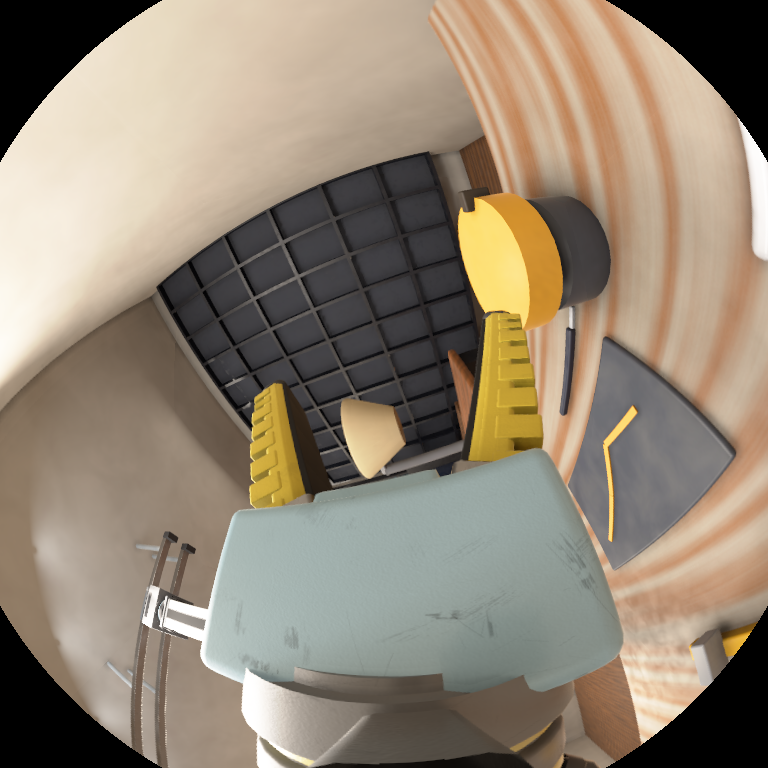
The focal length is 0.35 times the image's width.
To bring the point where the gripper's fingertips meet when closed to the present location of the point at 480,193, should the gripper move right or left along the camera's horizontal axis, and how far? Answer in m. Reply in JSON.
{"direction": "right", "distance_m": 0.072}

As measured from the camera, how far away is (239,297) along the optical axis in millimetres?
1746

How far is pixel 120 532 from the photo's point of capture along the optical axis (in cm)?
86.4

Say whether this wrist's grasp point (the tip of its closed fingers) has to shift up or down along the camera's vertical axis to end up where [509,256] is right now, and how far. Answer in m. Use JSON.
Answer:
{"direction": "up", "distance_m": 0.076}

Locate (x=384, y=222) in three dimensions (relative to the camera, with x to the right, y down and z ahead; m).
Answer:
(0.003, -1.094, 1.586)

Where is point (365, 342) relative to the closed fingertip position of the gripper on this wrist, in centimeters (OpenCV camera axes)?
(-14.6, -31.7, 193.3)

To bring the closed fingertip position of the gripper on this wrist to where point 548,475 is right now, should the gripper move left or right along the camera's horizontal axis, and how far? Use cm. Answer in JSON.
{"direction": "right", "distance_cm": 2.9}

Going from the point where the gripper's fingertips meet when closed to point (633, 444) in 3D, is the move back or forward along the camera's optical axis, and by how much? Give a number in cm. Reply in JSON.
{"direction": "forward", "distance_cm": 2.4}

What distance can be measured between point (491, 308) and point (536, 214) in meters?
0.097

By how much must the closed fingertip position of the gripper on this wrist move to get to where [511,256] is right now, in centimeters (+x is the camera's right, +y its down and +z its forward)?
(8.3, -7.5, 0.8)

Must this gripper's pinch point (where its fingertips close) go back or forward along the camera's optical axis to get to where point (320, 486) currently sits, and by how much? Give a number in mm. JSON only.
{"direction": "back", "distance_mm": 54}

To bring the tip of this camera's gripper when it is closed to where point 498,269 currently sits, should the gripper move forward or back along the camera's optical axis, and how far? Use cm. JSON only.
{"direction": "forward", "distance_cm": 3.3}

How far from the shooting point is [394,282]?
1833mm

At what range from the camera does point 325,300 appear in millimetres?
1854

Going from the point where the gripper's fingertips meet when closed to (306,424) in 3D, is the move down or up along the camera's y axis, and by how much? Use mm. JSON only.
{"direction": "down", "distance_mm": 29}

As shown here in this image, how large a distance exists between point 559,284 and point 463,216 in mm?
101

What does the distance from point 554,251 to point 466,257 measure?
0.337 ft

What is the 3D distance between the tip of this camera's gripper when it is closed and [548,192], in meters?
0.235

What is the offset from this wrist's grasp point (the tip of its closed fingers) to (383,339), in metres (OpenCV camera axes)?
(-0.005, -0.340, 1.935)

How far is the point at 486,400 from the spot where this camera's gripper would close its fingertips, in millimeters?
72
